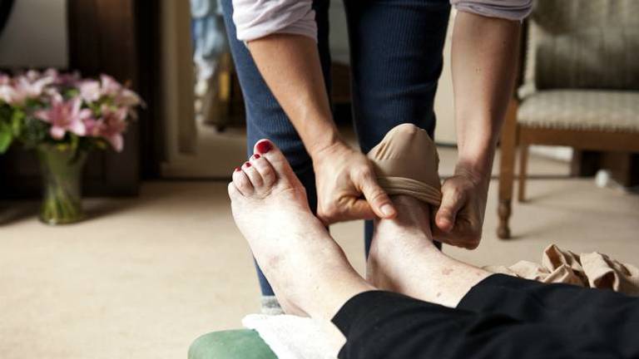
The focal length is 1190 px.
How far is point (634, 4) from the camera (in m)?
3.601
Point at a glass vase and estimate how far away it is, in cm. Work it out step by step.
Position in the image: (61, 184)
Opposite edges: (59, 147), (62, 223)
Size in pixels = √((62 − 59)² + (223 − 147)²) = 76 px
Physical size ≈ 21.0 cm
Depth = focal length × physical size ÷ size in pixels = 1190 × 21.0 ÷ 76 = 328.8 cm
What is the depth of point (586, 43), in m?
3.635
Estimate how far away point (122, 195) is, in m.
3.612
